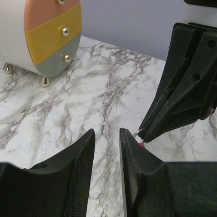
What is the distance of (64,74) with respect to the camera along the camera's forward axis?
21.94 inches

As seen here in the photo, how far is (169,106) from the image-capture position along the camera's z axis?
0.587 feet

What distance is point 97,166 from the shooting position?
36.8 centimetres

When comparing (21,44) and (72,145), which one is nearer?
(72,145)

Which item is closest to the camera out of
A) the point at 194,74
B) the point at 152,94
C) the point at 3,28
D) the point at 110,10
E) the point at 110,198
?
the point at 194,74

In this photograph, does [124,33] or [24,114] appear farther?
[124,33]

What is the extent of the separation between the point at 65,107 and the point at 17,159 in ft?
0.54

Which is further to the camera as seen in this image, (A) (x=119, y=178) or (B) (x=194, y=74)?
(A) (x=119, y=178)

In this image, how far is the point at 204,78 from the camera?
0.18m

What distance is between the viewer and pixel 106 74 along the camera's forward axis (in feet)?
1.89

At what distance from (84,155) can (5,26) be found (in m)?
0.39

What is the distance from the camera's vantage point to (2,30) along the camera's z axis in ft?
1.26

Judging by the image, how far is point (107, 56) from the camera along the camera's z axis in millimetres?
649

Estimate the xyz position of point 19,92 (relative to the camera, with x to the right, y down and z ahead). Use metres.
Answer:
(-0.239, -0.043, 0.490)

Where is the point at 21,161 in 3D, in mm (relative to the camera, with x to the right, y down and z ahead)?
(-175, 107, 361)

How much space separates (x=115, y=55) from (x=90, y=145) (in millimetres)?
586

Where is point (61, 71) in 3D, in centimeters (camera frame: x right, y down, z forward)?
(-13.9, -10.9, 53.3)

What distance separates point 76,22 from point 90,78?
0.533 feet

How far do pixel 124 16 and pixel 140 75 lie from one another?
9.69 inches

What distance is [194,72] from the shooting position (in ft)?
0.56

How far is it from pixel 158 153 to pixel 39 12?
0.40 metres

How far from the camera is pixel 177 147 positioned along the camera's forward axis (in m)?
0.41

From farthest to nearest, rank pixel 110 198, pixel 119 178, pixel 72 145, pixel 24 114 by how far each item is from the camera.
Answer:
1. pixel 24 114
2. pixel 119 178
3. pixel 110 198
4. pixel 72 145
